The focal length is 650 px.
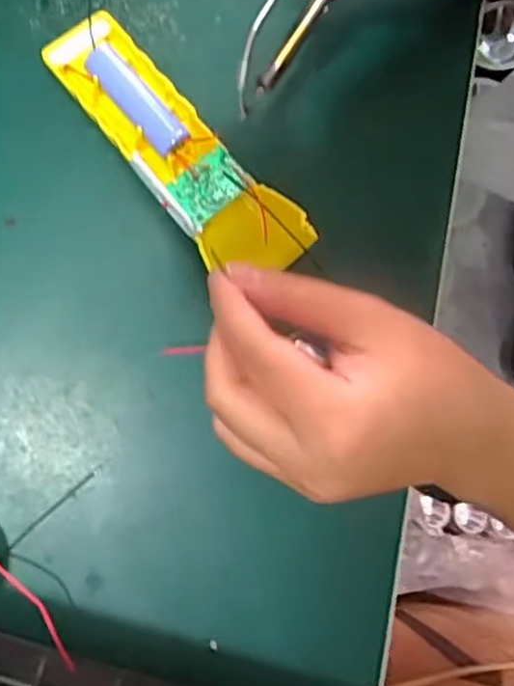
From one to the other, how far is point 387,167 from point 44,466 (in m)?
0.234

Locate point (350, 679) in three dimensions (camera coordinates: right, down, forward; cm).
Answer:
(3.5, 13.8, 32.6)

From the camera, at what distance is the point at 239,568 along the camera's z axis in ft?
1.084

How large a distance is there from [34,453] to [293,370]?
0.462 feet

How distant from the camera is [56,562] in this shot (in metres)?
0.305

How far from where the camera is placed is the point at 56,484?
310 mm

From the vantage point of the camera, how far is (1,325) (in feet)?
1.015

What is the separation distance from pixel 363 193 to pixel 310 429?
167 mm

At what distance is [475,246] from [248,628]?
0.241m

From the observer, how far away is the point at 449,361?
27.0cm

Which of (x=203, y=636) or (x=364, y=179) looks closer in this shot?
(x=203, y=636)

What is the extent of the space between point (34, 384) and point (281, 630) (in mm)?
155

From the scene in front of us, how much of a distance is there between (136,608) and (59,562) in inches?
1.54

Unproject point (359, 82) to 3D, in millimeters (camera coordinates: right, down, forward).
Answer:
(56, -143, 347)

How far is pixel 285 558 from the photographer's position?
336 millimetres

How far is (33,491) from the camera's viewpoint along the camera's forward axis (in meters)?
0.306

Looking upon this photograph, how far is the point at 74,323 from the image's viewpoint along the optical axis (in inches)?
12.49

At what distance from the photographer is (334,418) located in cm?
23.7

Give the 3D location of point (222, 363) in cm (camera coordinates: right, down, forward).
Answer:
(-1.5, 0.6, 25.9)

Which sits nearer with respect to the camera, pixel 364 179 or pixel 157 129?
pixel 157 129

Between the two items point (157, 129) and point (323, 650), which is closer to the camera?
point (157, 129)
